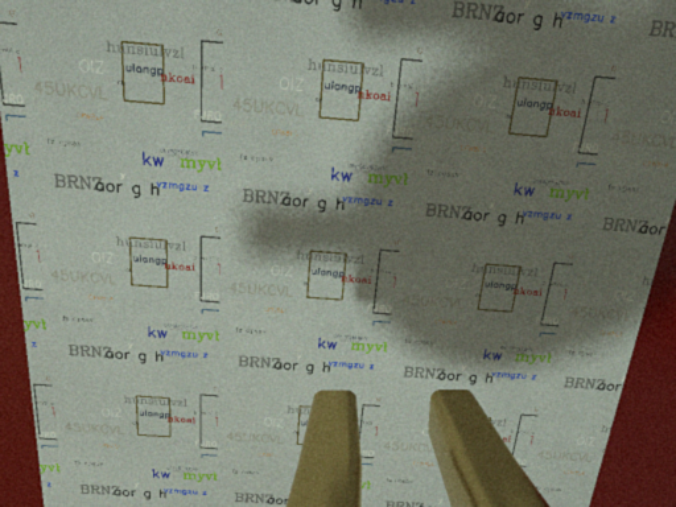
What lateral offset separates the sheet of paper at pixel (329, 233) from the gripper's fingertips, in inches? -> 0.5 in to the left, more or less.
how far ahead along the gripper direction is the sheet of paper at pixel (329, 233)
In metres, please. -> Roughly 0.060 m ahead of the tips.
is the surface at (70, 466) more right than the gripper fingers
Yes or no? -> No
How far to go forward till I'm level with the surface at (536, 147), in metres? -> About 0.061 m.
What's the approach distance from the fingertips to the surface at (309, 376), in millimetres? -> Around 59 mm forward.
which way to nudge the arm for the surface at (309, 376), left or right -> The surface at (309, 376)? left.
